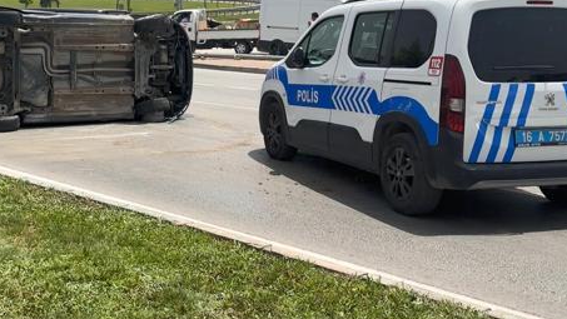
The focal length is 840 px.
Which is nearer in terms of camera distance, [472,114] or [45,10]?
[472,114]

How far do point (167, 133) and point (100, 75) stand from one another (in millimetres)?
1383

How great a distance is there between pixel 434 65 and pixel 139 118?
23.1 feet

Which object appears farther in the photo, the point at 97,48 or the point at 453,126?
the point at 97,48

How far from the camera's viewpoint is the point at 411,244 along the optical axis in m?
6.41

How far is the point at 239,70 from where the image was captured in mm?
25678

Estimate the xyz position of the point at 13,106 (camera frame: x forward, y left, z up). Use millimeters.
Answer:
(11494, 3764, 728)

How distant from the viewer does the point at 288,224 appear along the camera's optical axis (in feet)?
22.7

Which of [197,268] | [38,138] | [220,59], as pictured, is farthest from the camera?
[220,59]

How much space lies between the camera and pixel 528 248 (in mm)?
6408

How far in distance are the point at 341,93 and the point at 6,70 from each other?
5.32 metres

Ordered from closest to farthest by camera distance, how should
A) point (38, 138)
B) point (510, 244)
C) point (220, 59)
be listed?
point (510, 244), point (38, 138), point (220, 59)

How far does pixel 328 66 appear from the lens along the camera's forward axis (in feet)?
27.8

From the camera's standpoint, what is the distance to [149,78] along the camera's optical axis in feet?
42.2

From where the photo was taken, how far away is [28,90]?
11.6m

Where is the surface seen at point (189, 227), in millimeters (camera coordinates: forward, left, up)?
(6184, 689, -496)

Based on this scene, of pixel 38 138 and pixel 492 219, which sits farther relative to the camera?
pixel 38 138

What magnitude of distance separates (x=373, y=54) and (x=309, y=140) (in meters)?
1.46

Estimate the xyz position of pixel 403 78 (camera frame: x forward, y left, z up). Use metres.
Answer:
(7.18, -1.01, 0.69)

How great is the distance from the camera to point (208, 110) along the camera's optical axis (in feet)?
48.6

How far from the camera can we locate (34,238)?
5615mm

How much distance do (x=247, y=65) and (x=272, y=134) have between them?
17003 mm

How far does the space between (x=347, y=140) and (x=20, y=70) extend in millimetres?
5421
